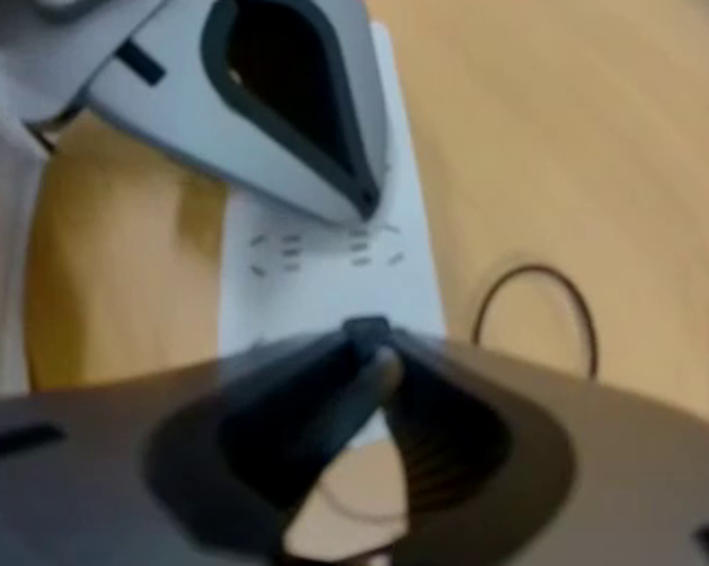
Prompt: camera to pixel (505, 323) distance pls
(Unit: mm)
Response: The depth is 159mm.

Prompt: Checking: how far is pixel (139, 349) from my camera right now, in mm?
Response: That's 159mm.

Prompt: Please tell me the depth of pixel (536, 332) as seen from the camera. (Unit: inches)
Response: Approximately 6.2in.

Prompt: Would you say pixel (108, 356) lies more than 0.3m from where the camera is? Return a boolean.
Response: False

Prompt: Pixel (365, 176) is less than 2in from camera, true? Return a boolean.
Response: False

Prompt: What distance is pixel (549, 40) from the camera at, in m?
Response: Depth: 0.195m.

